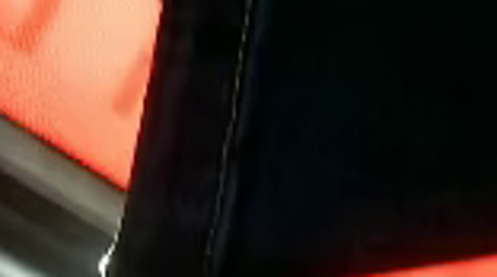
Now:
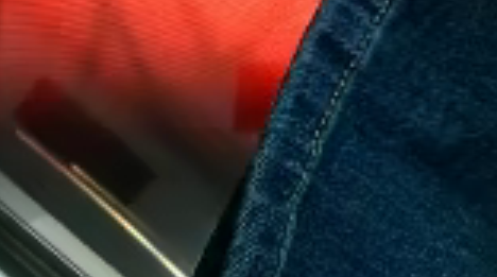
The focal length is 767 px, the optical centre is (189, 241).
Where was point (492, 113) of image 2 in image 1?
out of view
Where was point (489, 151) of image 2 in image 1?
out of view
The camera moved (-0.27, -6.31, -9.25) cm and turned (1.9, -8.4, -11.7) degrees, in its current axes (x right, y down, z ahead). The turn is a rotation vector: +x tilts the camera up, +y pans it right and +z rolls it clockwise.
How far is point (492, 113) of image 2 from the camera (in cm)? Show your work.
Same point in image 1: out of view, so can't triangulate
Estimated depth ~ 22.5 cm
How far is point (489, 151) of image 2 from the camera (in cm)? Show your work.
Same point in image 1: out of view, so can't triangulate
Estimated depth ~ 23.0 cm
